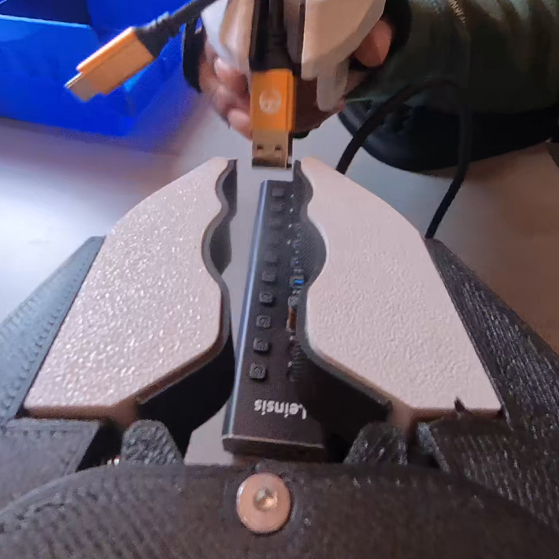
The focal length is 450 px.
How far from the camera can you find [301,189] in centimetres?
11.3

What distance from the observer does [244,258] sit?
0.966 ft

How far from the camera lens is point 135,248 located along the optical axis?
91 mm

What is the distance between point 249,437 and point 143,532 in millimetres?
162

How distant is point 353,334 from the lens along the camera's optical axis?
7.8cm

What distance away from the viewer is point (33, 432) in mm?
64

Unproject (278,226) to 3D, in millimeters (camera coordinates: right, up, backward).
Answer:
(-1, 36, -277)

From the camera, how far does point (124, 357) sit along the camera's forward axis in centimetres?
7.3

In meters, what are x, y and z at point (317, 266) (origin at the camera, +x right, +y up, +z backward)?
(0.008, 0.004, -0.097)

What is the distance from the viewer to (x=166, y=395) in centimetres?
7.0

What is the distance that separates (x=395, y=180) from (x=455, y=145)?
0.056m

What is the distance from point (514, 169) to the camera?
0.352 metres

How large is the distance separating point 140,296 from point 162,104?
0.360 m

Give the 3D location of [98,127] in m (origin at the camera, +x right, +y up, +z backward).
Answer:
(-0.152, 0.129, -0.356)

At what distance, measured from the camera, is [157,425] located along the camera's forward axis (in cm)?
6.5
